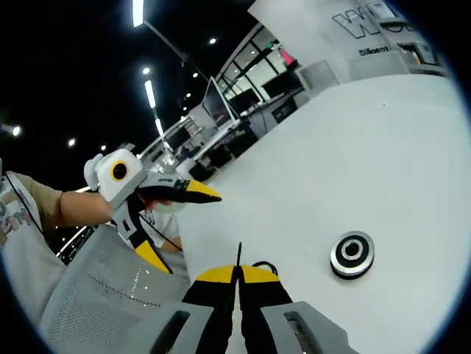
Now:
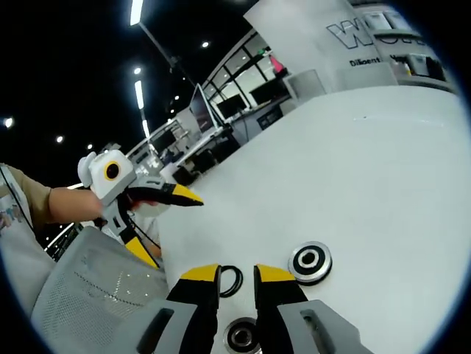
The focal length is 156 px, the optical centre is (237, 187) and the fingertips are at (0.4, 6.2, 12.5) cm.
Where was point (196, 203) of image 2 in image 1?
[213, 198]
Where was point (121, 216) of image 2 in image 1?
[130, 218]
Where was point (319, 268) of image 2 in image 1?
[363, 261]
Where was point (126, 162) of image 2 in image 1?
[134, 161]
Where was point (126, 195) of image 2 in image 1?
[137, 196]
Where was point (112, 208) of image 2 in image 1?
[122, 210]
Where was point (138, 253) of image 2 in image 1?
[148, 257]
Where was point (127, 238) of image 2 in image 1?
[137, 242]
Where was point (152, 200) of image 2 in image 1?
[166, 200]
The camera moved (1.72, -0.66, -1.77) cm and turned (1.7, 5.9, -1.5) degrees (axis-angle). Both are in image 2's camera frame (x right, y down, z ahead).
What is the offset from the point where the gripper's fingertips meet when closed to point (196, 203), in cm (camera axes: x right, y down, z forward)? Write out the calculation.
In image 1: (213, 198)
Lens distortion: small
With the camera's turn undone = (213, 198) rotated by (-1.7, -5.9, 1.5) degrees = (196, 202)
Parallax in y = 202 - 203 = -1 px, too small to triangulate
Estimated depth ≈ 21.3 cm
Right of the camera ≈ -5.8 cm
Down from the camera ≈ 2.2 cm
From the fingertips = (right, down, depth) - fingertips = (-5.8, 2.2, 21.3) - (0.4, 6.2, 12.5) = (-6.2, -4.0, 8.8) cm
Is that point where the fingertips would close? no
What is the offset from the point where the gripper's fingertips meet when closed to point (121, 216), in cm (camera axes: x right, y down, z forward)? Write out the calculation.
In image 1: (130, 218)
Lens distortion: too large to triangulate
Estimated depth ≈ 16.8 cm
Right of the camera ≈ -16.0 cm
Down from the camera ≈ 4.0 cm
From the fingertips = (right, down, depth) - fingertips = (-16.0, 4.0, 16.8) - (0.4, 6.2, 12.5) = (-16.4, -2.2, 4.3) cm
Is that point where the fingertips would close? no
